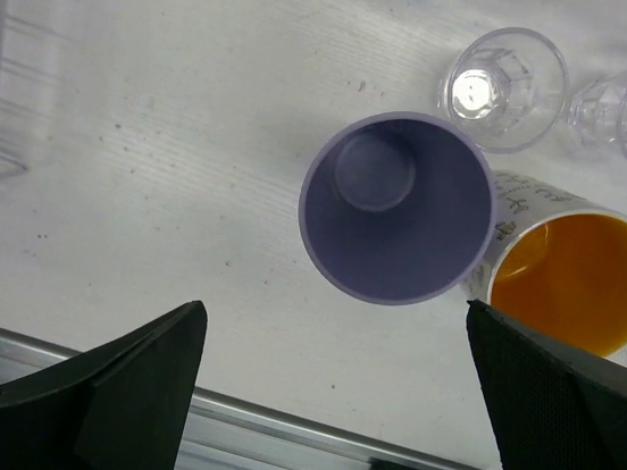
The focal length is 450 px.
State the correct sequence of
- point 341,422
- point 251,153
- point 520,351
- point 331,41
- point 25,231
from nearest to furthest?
1. point 520,351
2. point 331,41
3. point 251,153
4. point 25,231
5. point 341,422

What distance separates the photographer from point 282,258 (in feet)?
1.09

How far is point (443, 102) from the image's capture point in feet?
0.97

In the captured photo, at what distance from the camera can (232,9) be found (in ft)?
0.95

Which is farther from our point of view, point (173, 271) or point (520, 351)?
point (173, 271)

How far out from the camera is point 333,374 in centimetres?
35.8

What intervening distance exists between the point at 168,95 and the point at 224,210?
85 millimetres

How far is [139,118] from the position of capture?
311 mm

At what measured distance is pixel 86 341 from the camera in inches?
14.22

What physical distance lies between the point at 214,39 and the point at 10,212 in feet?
0.64

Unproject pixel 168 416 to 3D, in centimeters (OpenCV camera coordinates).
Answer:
(-3.8, 4.8, 11.9)

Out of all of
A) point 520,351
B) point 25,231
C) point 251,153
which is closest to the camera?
point 520,351

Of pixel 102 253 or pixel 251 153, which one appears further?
pixel 102 253

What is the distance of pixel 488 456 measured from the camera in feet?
1.23

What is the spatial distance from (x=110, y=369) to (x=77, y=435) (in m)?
0.02

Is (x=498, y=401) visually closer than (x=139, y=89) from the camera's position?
Yes

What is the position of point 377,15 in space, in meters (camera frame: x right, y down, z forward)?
(0.041, -0.140, 0.284)

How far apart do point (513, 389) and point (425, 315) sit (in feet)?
0.78

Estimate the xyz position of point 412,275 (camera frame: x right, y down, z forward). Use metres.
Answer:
(0.049, 0.020, 0.219)

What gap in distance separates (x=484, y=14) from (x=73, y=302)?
35.9cm

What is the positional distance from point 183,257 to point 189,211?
35 mm

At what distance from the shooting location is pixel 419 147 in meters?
0.28

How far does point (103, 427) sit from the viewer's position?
0.287 ft
